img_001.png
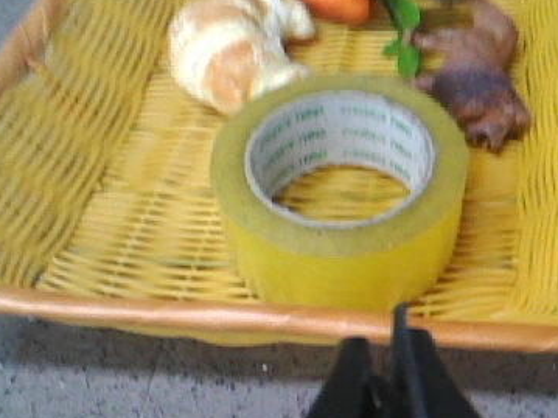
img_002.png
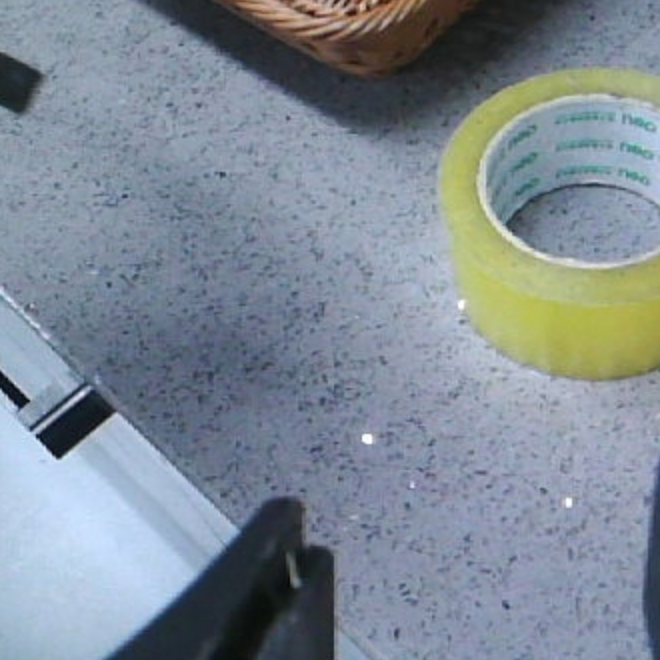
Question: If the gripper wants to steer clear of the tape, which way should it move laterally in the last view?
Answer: left

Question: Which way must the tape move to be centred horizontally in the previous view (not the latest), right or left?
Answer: left

